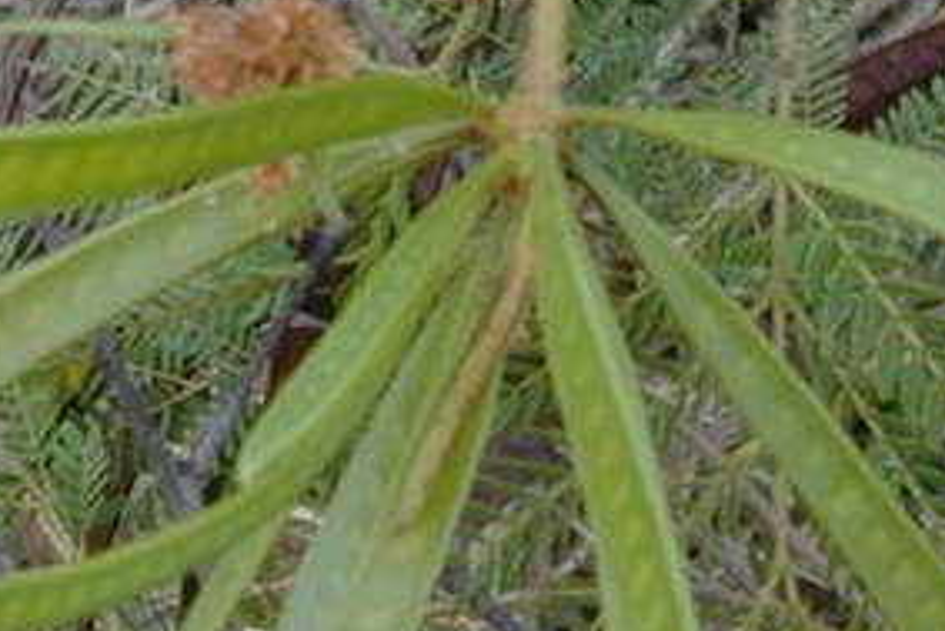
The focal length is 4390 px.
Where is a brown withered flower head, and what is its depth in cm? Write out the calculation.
Location: (262, 45)
Edges: (175, 55), (355, 38)
Span in the image = √((355 − 175)² + (55 − 38)²) = 181 px
True span ≈ 2.1 cm
Distance = focal length × true span / span in the image = 4390 × 2.1 / 181 = 50.9 cm
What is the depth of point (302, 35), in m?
0.508
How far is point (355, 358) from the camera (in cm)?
50.7
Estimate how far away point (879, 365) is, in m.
0.644
